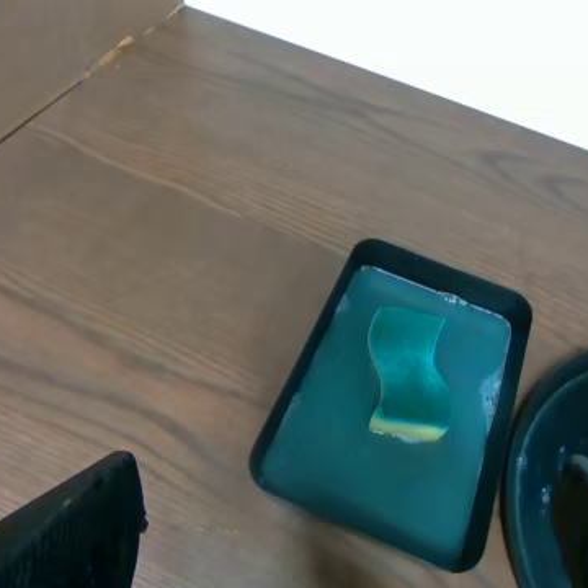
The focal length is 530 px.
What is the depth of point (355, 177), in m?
0.649
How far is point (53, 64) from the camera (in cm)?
63.9
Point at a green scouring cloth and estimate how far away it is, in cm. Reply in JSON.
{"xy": [412, 414], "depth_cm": 44.8}
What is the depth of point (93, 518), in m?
0.079
